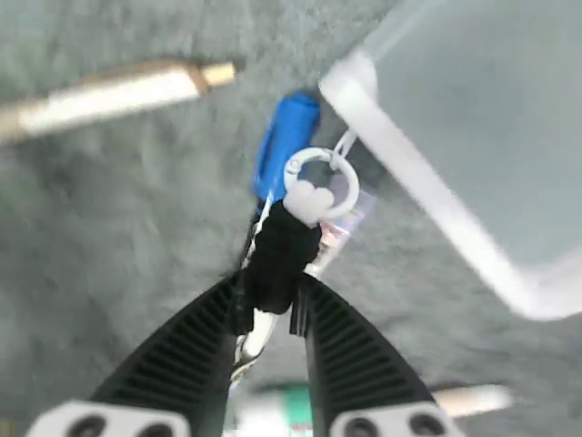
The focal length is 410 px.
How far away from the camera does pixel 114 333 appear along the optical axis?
0.199 meters

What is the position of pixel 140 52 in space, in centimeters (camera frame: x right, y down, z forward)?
(-5.7, -6.0, 14.7)

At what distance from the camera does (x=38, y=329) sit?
0.654 feet

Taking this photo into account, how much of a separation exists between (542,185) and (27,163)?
206 mm

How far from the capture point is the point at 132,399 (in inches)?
3.13

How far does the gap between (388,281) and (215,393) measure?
10.9 cm

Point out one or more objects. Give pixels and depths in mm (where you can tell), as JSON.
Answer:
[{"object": "clear pouch", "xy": [436, 201]}, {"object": "blue pen", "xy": [285, 137], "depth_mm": 146}]

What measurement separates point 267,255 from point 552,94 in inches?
4.67

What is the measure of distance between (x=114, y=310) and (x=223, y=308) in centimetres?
10.4

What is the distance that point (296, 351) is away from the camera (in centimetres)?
19.9

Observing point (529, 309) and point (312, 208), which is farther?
point (529, 309)

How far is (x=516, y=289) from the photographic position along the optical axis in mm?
181

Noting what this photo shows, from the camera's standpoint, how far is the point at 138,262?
0.183m

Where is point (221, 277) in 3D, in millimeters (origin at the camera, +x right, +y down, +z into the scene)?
(-35, 26, 184)

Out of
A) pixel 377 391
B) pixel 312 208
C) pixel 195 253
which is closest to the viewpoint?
pixel 377 391

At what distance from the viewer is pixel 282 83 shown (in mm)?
150

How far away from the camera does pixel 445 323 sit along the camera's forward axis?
0.628ft

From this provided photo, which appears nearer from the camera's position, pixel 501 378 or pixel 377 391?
pixel 377 391
